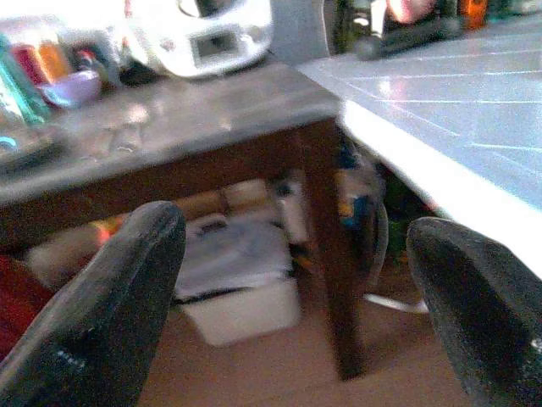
Give me the range from the camera to pixel x=507, y=125. Report lengths in centimetres. Leave out the unit. Answer: 31.1
Locate the white bin with one point. Answer "None" if you can't see it. Answer: x=240, y=298
